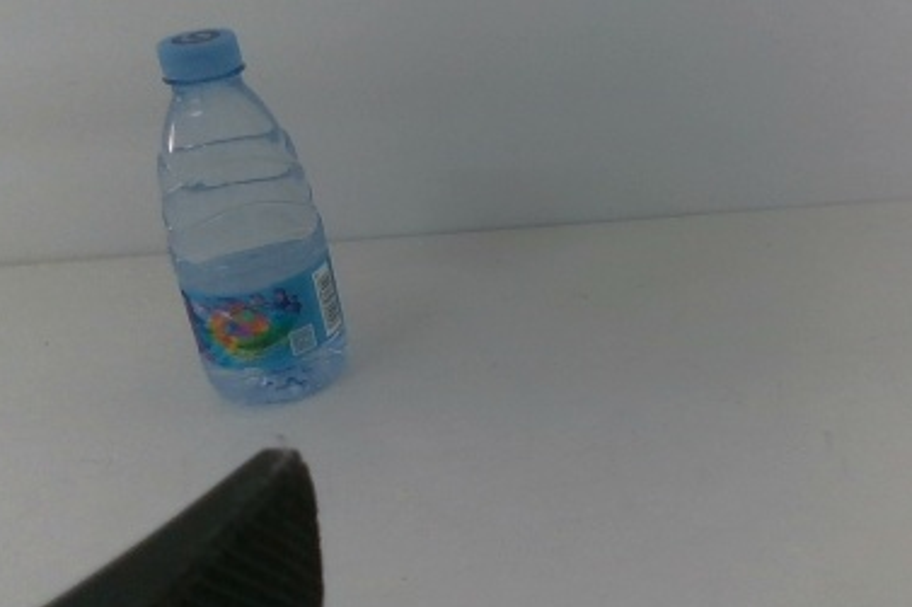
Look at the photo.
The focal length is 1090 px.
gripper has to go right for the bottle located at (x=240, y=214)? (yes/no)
no
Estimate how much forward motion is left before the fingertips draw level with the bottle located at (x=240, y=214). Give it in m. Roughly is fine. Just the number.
0.35
